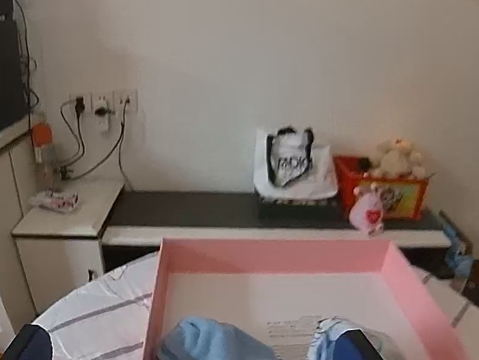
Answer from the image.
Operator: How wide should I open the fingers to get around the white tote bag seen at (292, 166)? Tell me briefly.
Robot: Approximately 276 millimeters.
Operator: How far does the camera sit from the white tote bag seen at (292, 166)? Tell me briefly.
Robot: Close to 1237 millimeters.
